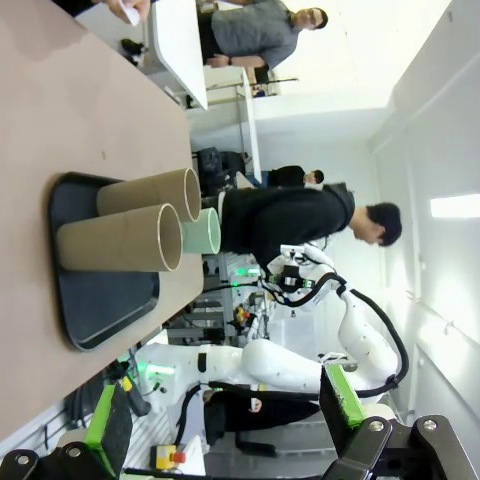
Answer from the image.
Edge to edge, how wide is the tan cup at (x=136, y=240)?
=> 7.0 centimeters
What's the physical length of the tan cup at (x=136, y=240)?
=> 16.8 centimeters
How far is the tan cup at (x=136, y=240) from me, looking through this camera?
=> 42.6 centimeters
